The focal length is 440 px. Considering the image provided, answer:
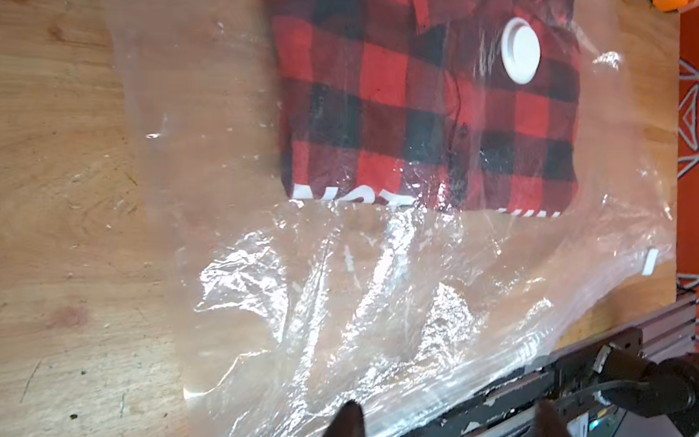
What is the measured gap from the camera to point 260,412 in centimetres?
33.0

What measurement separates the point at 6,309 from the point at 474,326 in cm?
33.2

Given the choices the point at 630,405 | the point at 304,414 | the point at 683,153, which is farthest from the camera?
the point at 683,153

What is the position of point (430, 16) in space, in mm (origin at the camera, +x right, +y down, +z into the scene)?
(62, -144, 316)

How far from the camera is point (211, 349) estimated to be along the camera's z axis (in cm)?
31.1

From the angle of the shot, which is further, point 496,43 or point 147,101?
point 496,43

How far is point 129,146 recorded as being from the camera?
27.8 cm

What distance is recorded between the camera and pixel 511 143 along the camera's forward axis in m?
0.378

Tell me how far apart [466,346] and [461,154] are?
0.177 metres

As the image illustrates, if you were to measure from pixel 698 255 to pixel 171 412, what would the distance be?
0.806m

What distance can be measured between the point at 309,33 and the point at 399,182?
4.76 inches

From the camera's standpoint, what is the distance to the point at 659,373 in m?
0.445

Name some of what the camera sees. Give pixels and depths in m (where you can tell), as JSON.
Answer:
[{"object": "clear vacuum bag", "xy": [354, 299]}, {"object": "folded shirt", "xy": [387, 104], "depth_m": 0.316}]

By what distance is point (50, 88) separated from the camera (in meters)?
0.260

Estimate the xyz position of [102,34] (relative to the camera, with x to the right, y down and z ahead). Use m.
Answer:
(-0.131, -0.095, 0.266)

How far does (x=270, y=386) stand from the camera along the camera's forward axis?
0.331 metres

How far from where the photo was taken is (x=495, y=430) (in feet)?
1.466

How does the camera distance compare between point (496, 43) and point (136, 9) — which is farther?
point (496, 43)
